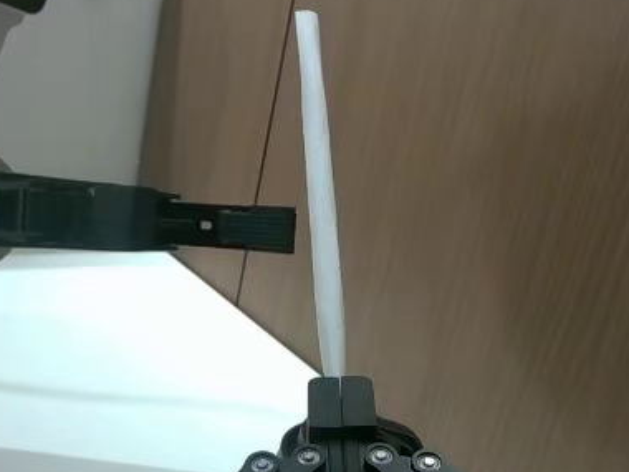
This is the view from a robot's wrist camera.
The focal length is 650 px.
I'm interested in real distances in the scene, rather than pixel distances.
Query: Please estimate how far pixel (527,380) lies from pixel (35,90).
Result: 0.803 metres or so.
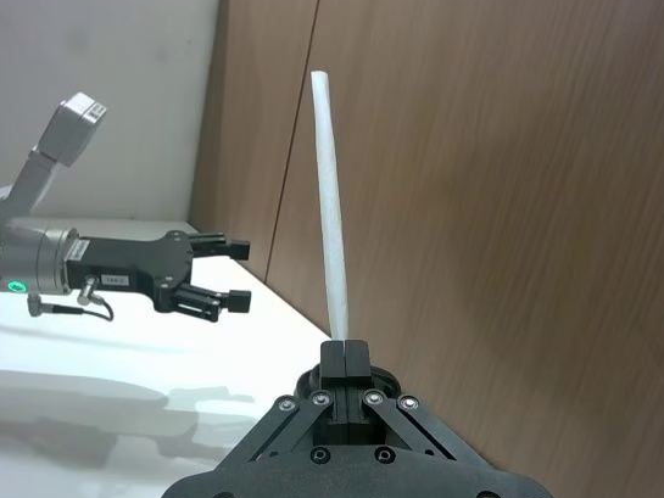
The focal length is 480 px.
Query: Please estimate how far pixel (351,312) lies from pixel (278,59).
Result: 0.437 metres or so.
